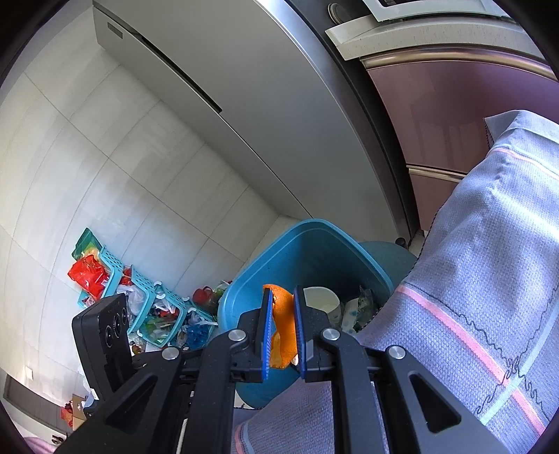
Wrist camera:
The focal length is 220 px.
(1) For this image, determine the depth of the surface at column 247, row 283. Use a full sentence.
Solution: From the viewpoint of this photo, the surface at column 247, row 283 is 318 millimetres away.
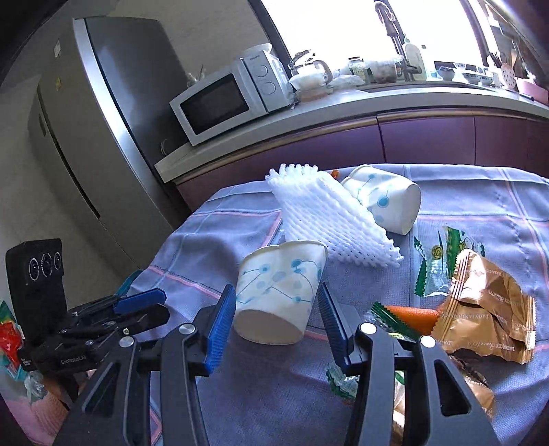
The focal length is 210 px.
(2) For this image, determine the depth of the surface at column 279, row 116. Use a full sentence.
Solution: From the viewpoint of this photo, the surface at column 279, row 116 is 602 millimetres away.
